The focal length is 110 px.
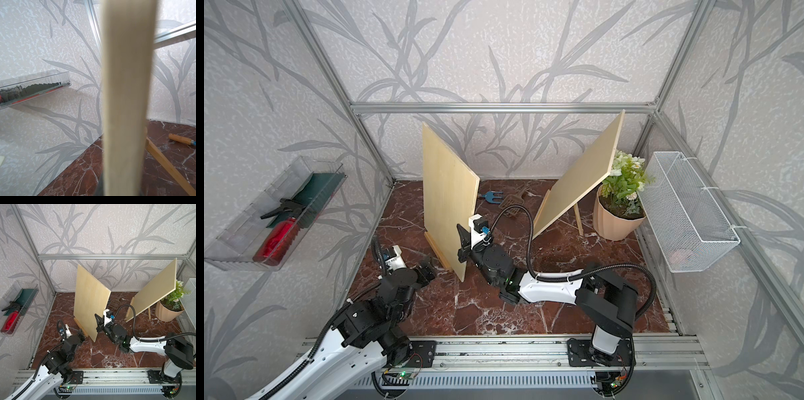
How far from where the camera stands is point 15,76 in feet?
1.595

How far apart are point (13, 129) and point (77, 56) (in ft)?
1.357

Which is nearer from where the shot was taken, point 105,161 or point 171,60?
point 105,161

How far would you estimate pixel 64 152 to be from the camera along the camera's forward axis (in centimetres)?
58.9

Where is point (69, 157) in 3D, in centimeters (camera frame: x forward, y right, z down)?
(60.4, -13.8, 29.0)

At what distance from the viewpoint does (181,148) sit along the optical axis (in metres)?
0.363

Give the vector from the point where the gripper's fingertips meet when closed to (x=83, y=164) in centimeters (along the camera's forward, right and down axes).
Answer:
(40.7, -7.4, 21.9)

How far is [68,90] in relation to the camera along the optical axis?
602 mm

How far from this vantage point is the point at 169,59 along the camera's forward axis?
17.55 inches

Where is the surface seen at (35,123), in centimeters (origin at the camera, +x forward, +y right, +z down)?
(52.1, -25.5, 10.1)

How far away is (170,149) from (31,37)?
2.296 ft

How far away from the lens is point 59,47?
57.7cm

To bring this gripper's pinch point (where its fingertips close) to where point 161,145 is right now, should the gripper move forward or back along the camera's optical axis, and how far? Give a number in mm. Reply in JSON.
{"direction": "forward", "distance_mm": 319}

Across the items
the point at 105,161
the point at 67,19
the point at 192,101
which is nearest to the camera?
the point at 105,161

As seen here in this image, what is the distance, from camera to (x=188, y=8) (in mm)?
343

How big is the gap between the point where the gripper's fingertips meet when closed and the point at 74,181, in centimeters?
43.5

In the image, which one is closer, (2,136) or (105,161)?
(105,161)

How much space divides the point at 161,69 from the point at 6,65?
63.6 cm

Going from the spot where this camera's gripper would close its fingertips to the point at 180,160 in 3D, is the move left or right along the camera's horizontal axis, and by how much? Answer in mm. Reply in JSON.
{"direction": "right", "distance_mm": 265}

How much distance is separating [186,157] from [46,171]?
0.581 metres

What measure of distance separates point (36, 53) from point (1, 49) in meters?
0.104

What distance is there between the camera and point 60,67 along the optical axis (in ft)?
1.902

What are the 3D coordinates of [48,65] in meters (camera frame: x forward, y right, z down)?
(0.549, -0.219, -0.138)

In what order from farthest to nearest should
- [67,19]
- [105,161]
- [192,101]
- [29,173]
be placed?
1. [67,19]
2. [29,173]
3. [192,101]
4. [105,161]

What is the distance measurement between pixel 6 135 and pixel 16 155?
0.272 feet

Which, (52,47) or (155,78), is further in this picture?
(52,47)

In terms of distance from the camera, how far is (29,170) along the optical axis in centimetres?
50.7
